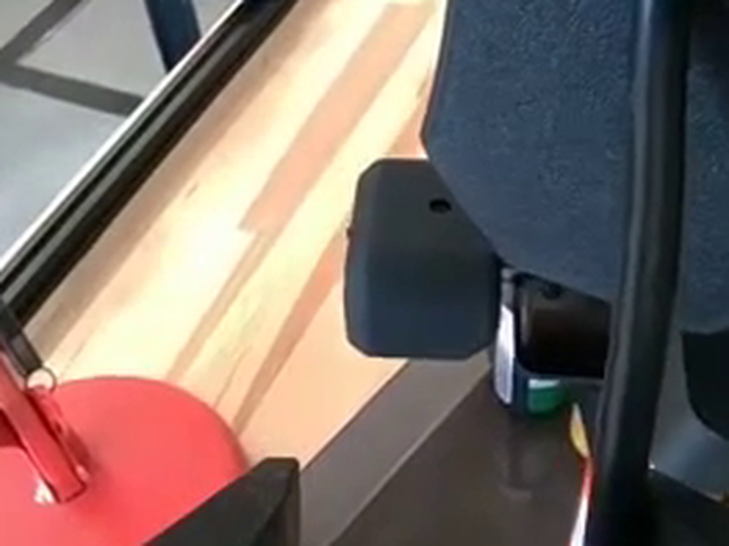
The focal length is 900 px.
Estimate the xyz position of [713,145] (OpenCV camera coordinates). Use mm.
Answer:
(43, -15, 110)

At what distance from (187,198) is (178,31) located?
0.173 metres

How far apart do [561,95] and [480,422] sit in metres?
0.303

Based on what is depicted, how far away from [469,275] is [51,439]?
0.649ft

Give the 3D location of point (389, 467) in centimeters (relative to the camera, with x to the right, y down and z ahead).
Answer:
(1.1, 8.7, 39.6)

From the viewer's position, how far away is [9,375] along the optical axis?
1.069 feet

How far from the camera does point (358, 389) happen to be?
1.400ft

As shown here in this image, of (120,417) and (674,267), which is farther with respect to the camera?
(120,417)

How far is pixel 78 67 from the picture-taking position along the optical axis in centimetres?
209.9

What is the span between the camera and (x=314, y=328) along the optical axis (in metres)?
0.454

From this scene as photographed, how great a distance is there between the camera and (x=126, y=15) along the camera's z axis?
2.217 m

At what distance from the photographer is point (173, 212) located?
0.520 m

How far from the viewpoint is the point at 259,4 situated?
63.0cm

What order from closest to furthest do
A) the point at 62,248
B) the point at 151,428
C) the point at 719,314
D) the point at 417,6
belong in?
the point at 719,314
the point at 151,428
the point at 62,248
the point at 417,6

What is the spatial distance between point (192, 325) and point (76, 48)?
6.117 feet

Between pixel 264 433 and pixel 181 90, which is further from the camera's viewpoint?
pixel 181 90

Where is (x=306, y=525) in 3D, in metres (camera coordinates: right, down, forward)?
(-0.025, 0.109, 0.381)

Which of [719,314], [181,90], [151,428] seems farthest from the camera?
[181,90]

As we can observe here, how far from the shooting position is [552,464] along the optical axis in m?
0.387

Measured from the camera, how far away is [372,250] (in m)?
0.211

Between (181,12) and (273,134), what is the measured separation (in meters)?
0.142

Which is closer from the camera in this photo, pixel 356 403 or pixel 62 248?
pixel 356 403
